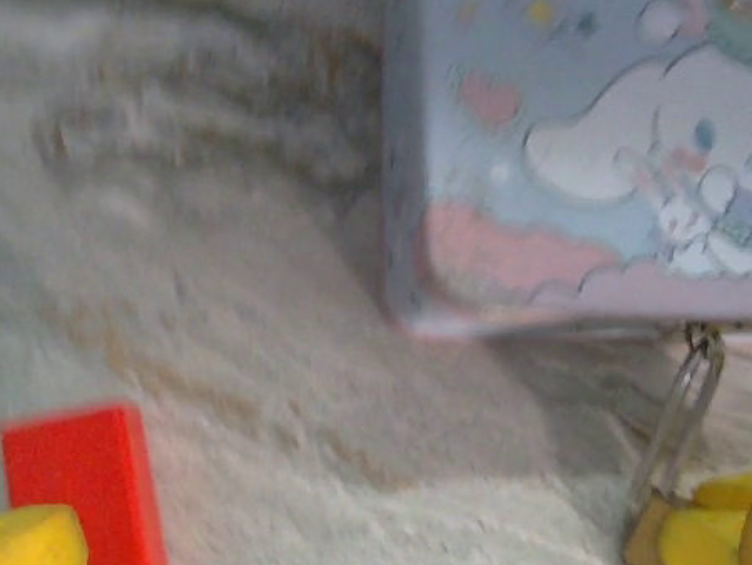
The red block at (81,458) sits 10.6cm from the gripper's fingertips.
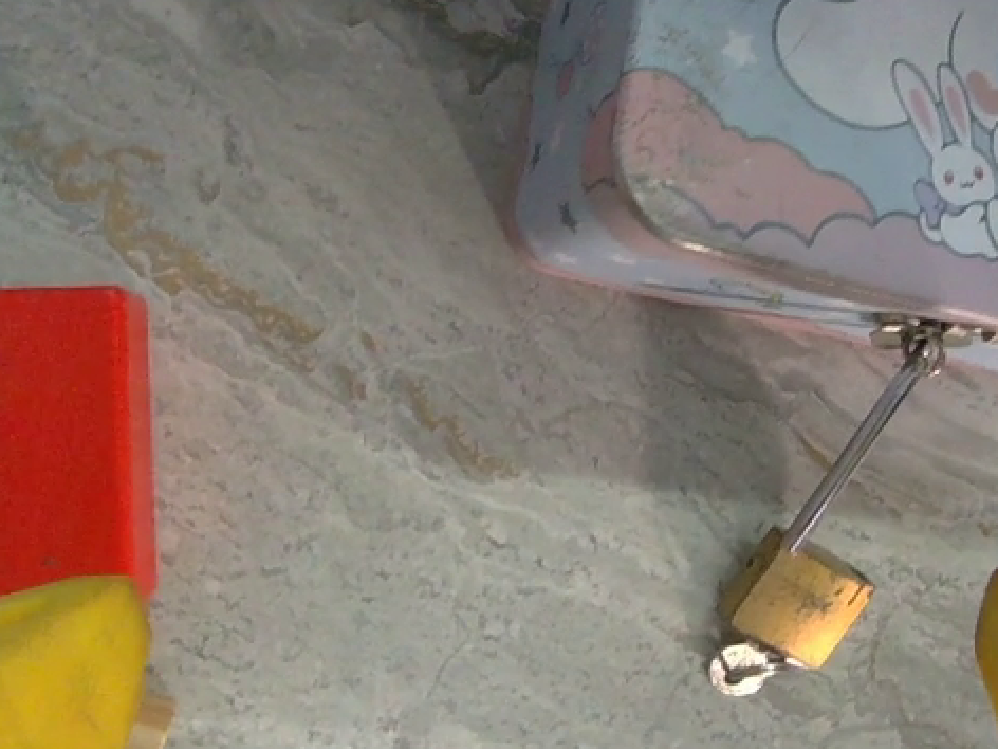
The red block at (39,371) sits 10.0cm from the gripper's fingertips.
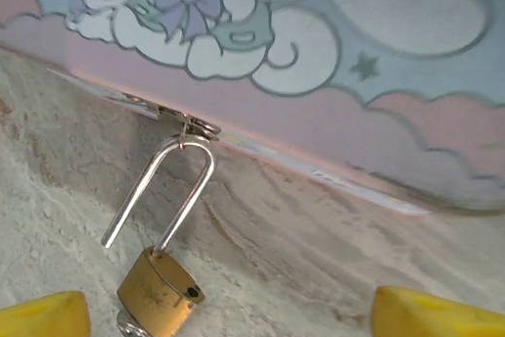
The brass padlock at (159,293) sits 5.9cm from the gripper's fingertips.
